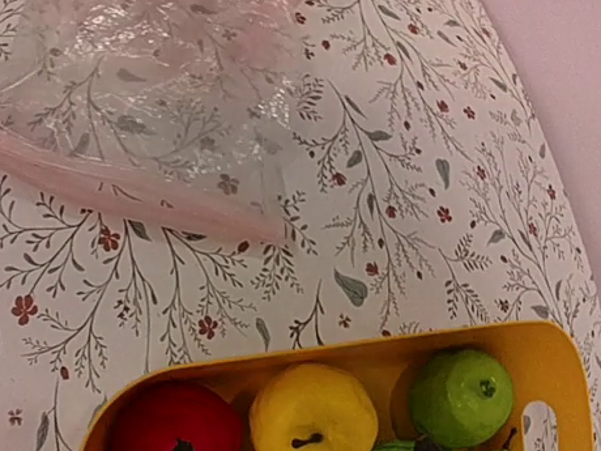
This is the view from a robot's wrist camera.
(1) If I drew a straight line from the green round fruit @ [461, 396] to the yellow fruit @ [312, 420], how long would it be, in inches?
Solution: 4 in
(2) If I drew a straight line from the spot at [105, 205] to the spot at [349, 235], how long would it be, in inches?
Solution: 7 in
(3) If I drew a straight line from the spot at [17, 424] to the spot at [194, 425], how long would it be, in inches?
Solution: 5 in
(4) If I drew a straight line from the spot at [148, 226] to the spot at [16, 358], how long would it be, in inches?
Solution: 5 in
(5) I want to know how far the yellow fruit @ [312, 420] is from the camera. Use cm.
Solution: 22 cm
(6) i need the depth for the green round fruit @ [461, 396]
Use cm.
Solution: 27 cm
